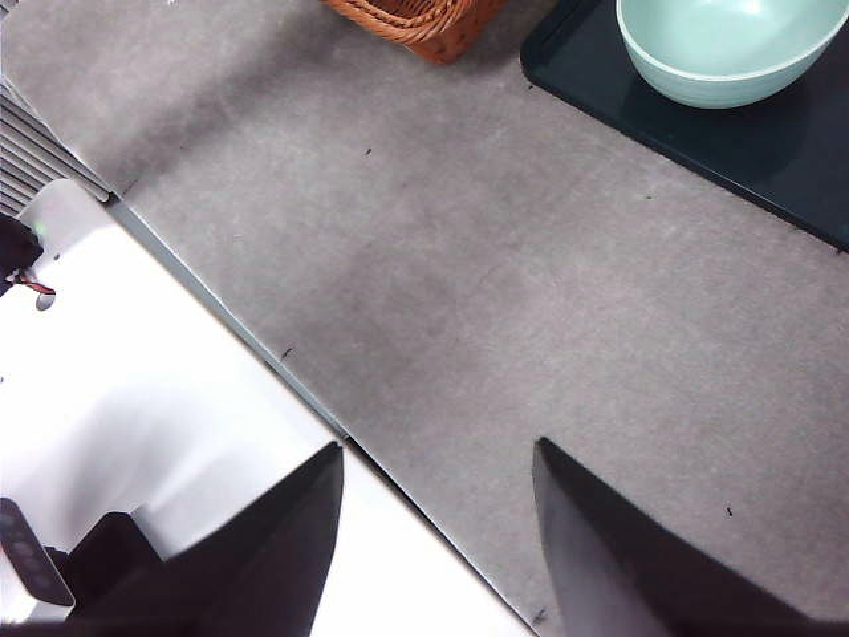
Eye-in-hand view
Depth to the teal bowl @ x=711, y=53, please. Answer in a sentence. In this image, the depth of the teal bowl is roughly 0.377 meters.
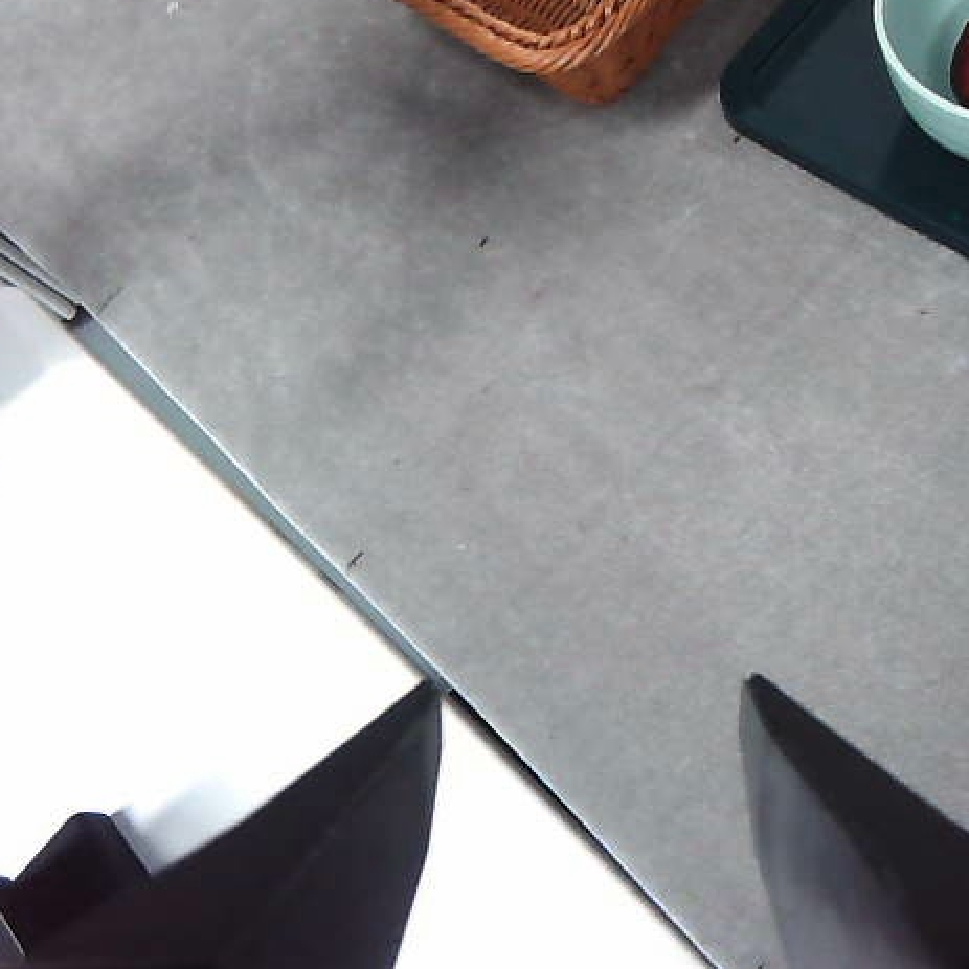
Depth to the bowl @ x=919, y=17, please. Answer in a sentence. In this image, the depth of the bowl is roughly 0.368 meters.
